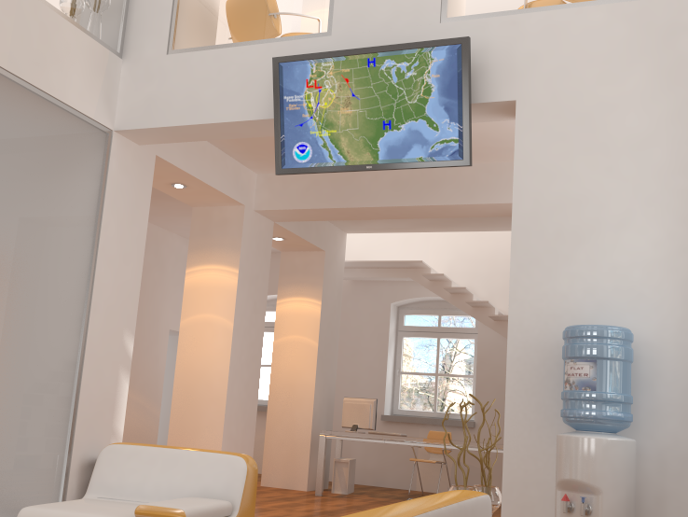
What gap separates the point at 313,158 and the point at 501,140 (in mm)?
2259

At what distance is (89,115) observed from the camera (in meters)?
6.24

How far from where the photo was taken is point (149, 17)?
21.7 feet

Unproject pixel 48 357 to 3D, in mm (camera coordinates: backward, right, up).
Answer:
(-5832, -2110, -708)

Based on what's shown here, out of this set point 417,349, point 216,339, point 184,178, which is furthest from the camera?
point 417,349

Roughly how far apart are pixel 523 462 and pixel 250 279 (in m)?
4.40

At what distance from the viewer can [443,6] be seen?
572cm

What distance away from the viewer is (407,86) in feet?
17.9

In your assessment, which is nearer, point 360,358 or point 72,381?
point 72,381

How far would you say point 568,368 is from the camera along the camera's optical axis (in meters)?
4.57

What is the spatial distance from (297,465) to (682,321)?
633 centimetres

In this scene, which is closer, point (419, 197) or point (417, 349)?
point (419, 197)

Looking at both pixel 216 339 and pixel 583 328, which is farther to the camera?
pixel 216 339

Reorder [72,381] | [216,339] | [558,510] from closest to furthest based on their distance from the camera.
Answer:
[558,510] < [72,381] < [216,339]

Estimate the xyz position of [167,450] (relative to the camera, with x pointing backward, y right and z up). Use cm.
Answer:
(-450, -97, -105)

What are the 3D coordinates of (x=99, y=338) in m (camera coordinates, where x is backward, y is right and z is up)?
(-6.34, -1.89, -0.62)

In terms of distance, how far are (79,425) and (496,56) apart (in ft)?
13.1

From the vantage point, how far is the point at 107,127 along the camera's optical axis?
21.2 ft

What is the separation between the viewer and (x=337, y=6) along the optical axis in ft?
19.7

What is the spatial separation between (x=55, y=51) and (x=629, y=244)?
4.12 metres

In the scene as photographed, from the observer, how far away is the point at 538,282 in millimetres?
5088

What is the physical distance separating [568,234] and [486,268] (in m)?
6.73

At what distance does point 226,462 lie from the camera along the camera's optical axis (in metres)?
4.38
